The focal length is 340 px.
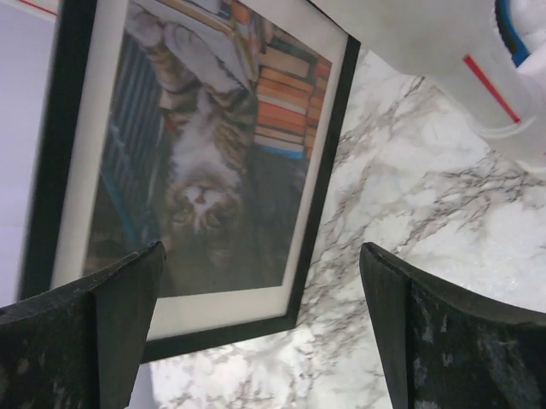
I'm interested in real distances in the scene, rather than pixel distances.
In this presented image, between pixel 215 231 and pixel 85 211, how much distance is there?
0.421 ft

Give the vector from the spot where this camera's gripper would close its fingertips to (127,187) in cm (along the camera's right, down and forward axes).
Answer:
(-12.3, -3.7, 13.9)

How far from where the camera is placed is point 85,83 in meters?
0.251

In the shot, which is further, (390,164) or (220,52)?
(390,164)

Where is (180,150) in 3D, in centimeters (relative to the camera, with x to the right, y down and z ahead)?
(-8.9, -5.3, 31.3)

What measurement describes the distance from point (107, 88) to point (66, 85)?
0.096 feet

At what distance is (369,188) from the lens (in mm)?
420

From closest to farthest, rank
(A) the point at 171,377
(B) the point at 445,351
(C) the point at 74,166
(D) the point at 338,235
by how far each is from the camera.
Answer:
1. (B) the point at 445,351
2. (C) the point at 74,166
3. (D) the point at 338,235
4. (A) the point at 171,377

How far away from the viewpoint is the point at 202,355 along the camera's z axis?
66.9 cm

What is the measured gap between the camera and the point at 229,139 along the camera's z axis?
347 millimetres

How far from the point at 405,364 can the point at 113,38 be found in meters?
0.288

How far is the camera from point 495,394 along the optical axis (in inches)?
2.43

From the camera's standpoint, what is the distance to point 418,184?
375 millimetres

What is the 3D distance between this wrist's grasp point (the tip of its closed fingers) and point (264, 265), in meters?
0.276

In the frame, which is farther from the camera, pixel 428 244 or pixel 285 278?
pixel 285 278

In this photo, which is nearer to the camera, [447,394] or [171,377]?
[447,394]

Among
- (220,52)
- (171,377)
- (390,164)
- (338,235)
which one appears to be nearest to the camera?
(220,52)

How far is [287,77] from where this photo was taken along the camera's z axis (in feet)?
1.247

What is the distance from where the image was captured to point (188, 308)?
1.170 feet

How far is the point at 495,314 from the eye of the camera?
0.227 ft

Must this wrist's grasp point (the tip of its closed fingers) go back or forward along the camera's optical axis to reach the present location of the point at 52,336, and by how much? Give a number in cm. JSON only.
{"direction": "back", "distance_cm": 7.5}

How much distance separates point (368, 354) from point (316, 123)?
29.2 cm

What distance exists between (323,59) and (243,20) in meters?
0.131

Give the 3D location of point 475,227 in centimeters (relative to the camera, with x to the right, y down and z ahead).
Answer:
(19.7, 2.1, 32.7)

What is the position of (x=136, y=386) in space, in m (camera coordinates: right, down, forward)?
(-0.349, 0.449, 0.826)

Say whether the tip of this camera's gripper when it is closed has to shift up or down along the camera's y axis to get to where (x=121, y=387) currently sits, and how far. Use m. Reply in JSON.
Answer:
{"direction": "down", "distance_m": 0.038}

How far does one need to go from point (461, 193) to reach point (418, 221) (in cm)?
5.3
